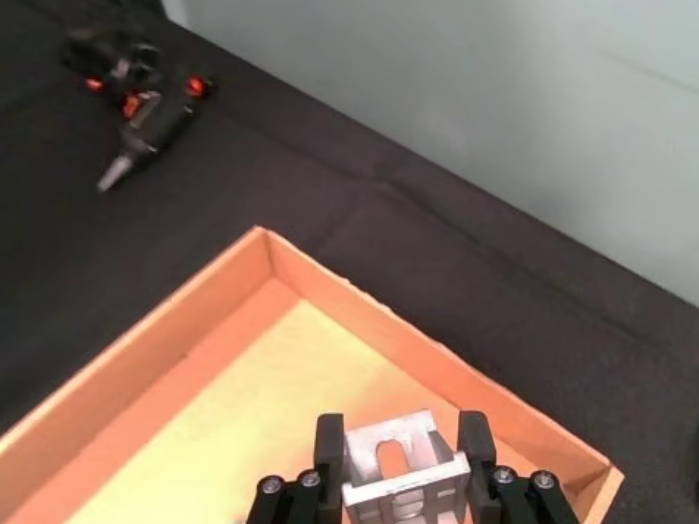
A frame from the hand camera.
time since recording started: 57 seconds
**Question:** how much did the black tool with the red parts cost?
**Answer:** i can't tell its price from a photo.

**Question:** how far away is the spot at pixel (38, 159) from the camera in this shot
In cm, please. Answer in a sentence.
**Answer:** The spot at pixel (38, 159) sits 38.9 centimetres from the camera.

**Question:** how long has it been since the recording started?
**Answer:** it's been 57 seconds since the recording started.

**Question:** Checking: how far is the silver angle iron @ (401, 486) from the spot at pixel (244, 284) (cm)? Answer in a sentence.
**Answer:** The spot at pixel (244, 284) lies at a distance from the silver angle iron @ (401, 486) of about 18.7 centimetres.

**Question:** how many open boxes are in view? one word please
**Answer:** one

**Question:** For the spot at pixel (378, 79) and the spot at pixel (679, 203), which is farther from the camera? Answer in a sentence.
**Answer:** As for the spot at pixel (378, 79) and the spot at pixel (679, 203), the farther away is the spot at pixel (378, 79).

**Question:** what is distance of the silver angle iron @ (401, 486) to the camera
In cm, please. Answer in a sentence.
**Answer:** The camera is separated from the silver angle iron @ (401, 486) by 14.2 centimetres.

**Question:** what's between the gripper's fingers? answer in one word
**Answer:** bracket

